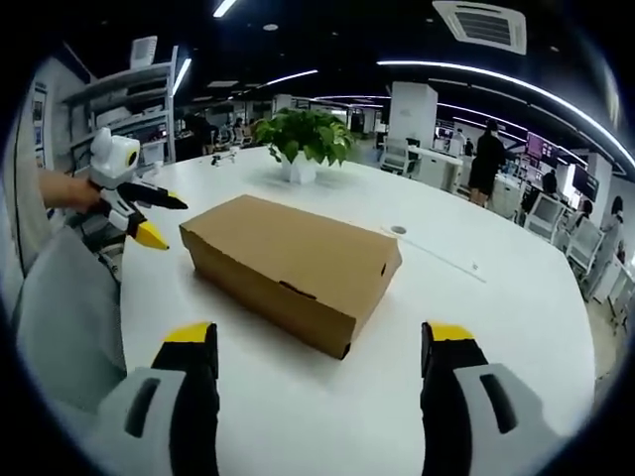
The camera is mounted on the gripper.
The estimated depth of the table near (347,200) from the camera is 64.6 cm.
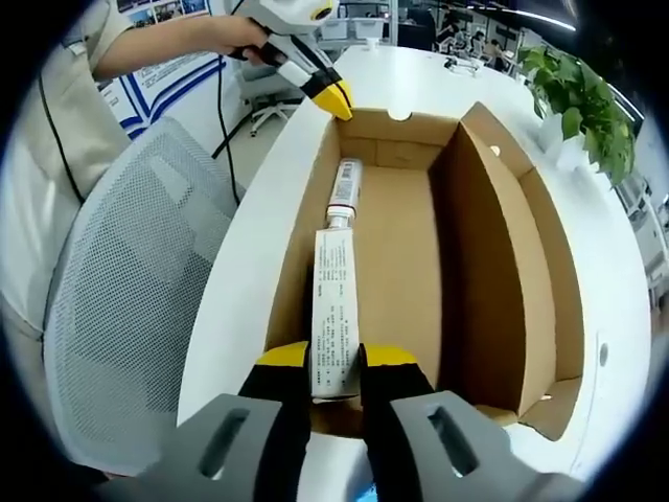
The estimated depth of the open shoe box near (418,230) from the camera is 23.2 cm.
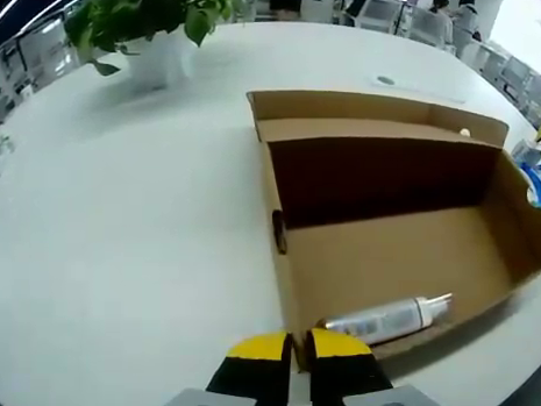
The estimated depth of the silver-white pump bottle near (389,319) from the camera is 15.3 cm.
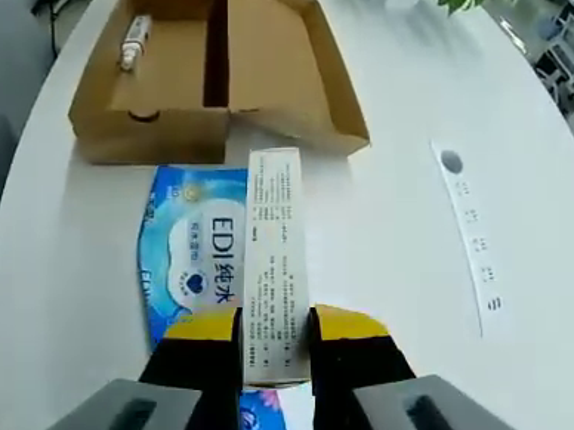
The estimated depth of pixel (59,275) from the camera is 24.7 cm.
